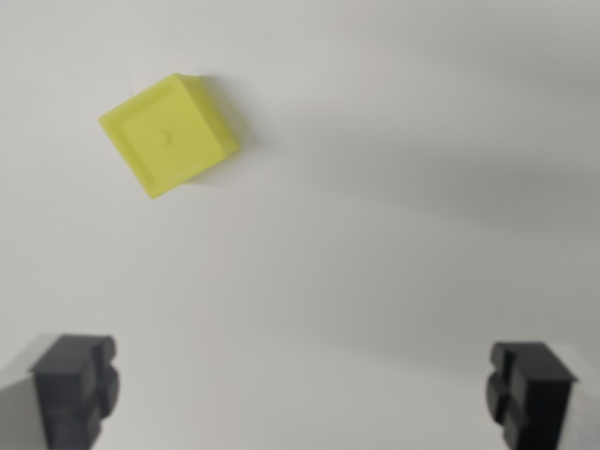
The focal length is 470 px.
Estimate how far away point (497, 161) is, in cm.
32.9
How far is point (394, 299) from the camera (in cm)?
35.8
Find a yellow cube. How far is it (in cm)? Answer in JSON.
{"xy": [170, 131], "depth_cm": 27.9}
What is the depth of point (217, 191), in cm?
34.0
